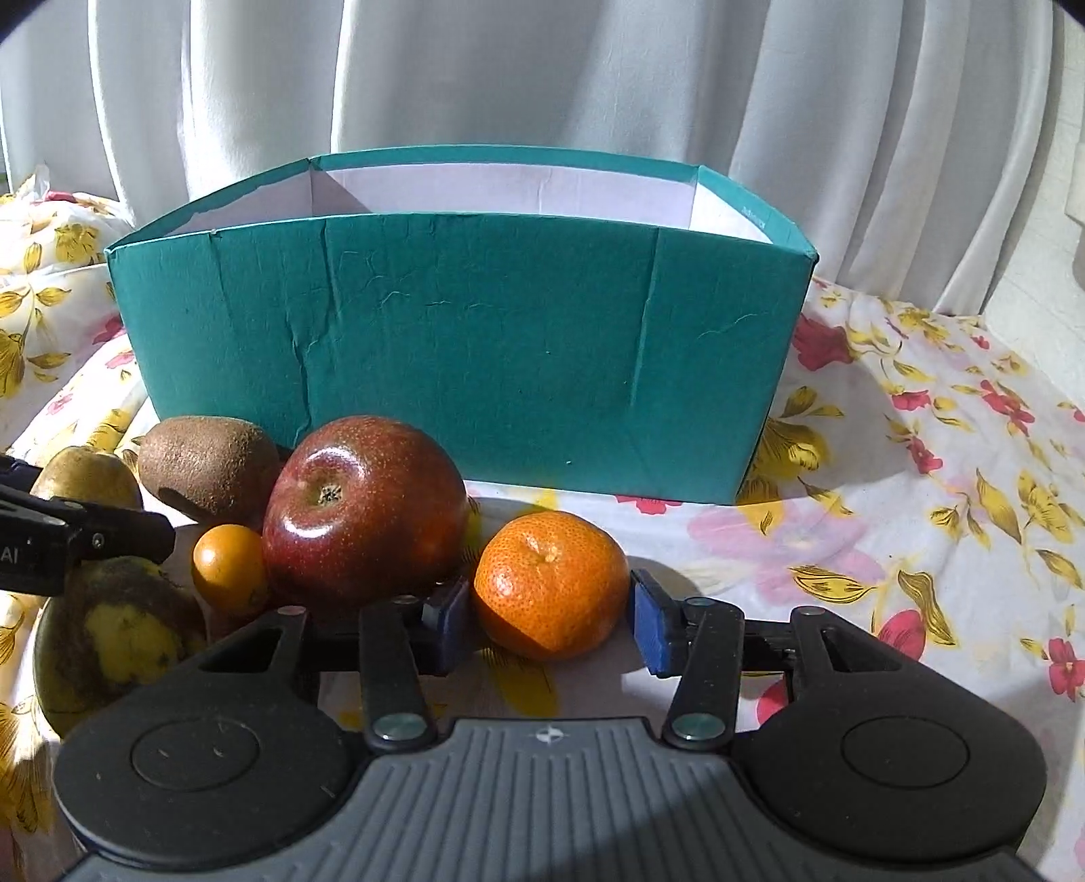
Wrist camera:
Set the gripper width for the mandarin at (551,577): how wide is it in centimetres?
The real width of the mandarin at (551,577) is roughly 3.9 cm.
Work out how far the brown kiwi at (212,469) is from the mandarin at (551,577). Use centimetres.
The mandarin at (551,577) lies at a distance from the brown kiwi at (212,469) of about 13.7 cm.
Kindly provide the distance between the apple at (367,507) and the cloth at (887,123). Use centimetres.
As the crow flies, the apple at (367,507) to the cloth at (887,123) is 52.1 cm.
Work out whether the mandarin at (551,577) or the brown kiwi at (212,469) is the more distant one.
Of the mandarin at (551,577) and the brown kiwi at (212,469), the one sitting further away is the brown kiwi.
